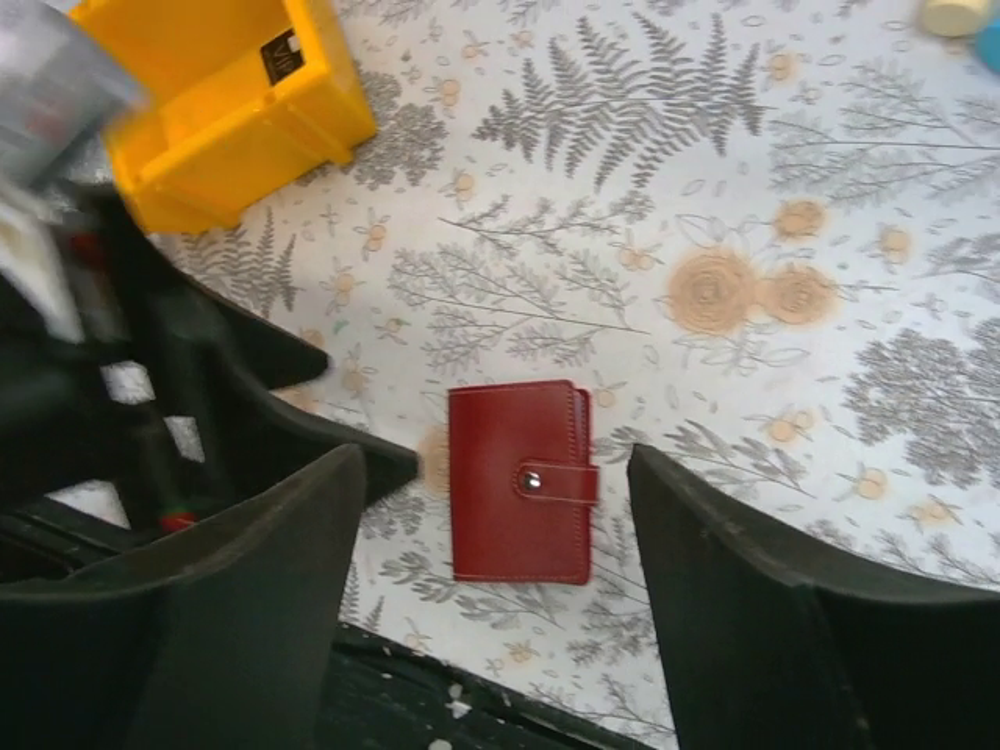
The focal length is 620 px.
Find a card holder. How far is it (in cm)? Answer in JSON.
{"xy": [519, 436], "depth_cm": 32.2}
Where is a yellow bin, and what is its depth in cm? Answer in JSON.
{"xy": [252, 82], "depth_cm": 39.7}
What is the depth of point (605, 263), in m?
0.333
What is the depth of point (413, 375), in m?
0.361
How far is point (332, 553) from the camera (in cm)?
12.5
